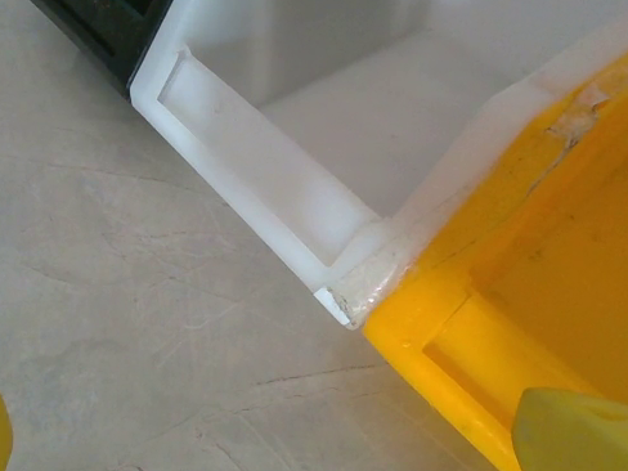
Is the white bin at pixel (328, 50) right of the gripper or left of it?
Right for the white bin.

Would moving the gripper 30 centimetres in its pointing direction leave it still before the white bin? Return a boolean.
False

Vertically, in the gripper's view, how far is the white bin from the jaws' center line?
Nudge it 4.3 centimetres up.

